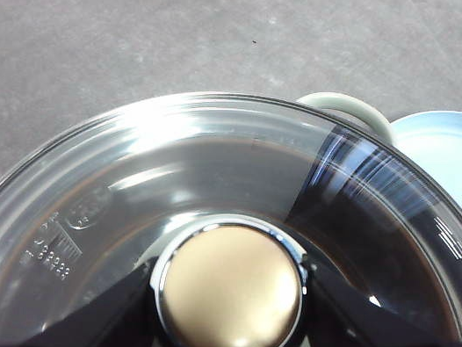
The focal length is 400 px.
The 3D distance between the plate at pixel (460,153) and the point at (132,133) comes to 12.3in.
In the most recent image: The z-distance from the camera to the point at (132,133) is 8.2in.
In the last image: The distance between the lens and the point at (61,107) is 15.3in.
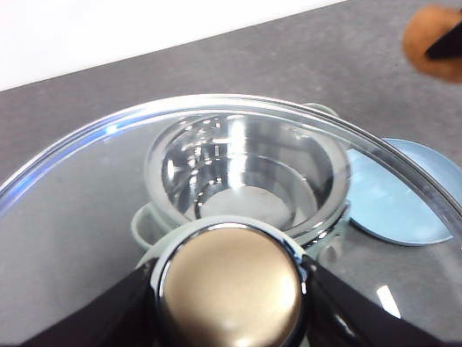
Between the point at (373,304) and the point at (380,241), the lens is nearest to the point at (373,304).
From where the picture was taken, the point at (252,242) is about 4.3in away.
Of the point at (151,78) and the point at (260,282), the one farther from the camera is the point at (151,78).
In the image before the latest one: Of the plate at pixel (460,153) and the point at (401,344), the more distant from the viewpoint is the plate at pixel (460,153).
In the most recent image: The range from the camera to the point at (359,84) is 31.1in.
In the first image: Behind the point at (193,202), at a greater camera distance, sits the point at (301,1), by 10.4in.
